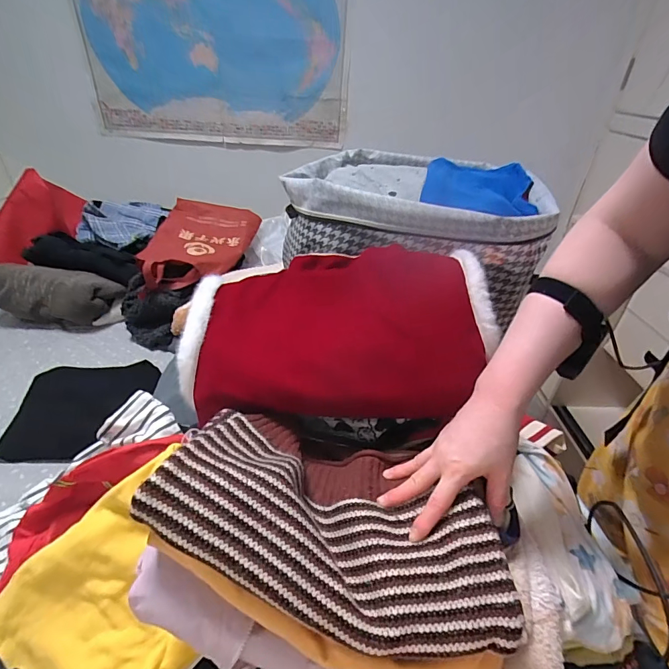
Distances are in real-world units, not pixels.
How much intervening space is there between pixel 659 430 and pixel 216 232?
52.47 inches

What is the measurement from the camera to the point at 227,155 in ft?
7.517

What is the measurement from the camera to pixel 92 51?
1.929 m

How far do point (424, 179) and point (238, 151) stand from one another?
173.4 centimetres

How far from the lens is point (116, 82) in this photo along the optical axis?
2034 mm

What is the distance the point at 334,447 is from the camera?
500 millimetres

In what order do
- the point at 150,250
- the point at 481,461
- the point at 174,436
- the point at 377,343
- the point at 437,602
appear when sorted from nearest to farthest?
the point at 437,602, the point at 481,461, the point at 377,343, the point at 174,436, the point at 150,250

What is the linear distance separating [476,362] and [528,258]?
0.951 feet

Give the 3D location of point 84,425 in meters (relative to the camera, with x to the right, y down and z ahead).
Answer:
(-0.587, 0.213, 0.899)

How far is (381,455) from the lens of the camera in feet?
1.536

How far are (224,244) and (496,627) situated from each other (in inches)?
49.26

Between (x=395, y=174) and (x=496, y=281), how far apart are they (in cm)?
39.4

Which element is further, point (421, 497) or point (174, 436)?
point (174, 436)

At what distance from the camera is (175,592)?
37.2 centimetres

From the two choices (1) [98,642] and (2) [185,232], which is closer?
(1) [98,642]

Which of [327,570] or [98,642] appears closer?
[327,570]

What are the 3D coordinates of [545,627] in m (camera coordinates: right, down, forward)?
(0.208, 0.289, 0.378)

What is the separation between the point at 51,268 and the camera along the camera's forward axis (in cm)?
129.2

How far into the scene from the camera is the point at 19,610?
0.482 metres

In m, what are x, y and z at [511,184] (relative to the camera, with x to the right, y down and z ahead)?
(0.385, -0.326, 0.835)

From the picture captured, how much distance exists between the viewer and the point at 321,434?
1.686ft

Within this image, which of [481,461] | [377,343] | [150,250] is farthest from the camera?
[150,250]

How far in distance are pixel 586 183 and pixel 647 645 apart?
247.0 cm
